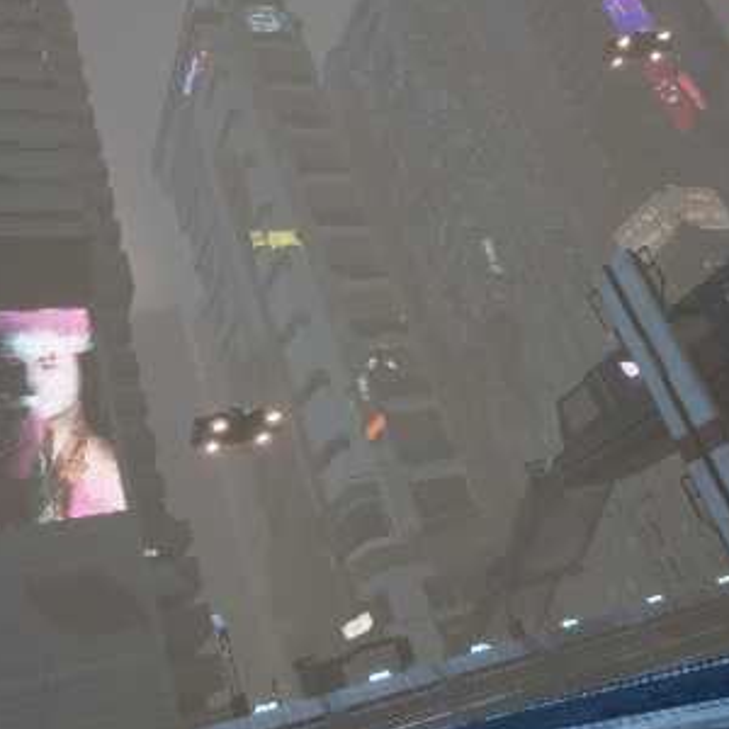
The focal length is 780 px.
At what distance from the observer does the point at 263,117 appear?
256ft

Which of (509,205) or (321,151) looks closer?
(321,151)

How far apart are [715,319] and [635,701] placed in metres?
28.6

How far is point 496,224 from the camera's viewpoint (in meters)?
75.9

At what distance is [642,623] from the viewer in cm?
4214

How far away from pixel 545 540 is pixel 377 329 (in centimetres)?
2834

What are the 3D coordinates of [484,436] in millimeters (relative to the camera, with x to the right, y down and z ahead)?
(11833, 7388, 79623)

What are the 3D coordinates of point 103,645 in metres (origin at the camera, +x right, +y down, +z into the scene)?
(-14.14, 15.19, 40.14)

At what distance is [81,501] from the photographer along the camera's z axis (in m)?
62.6

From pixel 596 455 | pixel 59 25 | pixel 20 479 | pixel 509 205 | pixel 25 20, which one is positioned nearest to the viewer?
pixel 596 455

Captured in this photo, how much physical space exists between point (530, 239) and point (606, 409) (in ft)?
149

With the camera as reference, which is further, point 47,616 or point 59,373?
point 59,373

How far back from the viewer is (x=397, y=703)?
3453 centimetres

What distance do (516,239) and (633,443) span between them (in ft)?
142

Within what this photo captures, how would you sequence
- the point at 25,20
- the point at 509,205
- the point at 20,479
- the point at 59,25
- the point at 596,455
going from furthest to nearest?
the point at 509,205 > the point at 59,25 > the point at 20,479 > the point at 25,20 > the point at 596,455

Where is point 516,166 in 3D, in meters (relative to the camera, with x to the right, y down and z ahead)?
(15.07, -19.93, 81.96)

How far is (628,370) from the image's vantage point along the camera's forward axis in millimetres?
36874

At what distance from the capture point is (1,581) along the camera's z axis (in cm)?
3959

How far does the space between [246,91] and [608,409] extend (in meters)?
57.6

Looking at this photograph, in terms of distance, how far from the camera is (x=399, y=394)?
6457cm

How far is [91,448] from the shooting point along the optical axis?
6559 cm

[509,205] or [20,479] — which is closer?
[20,479]

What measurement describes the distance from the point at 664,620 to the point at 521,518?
30.0 feet
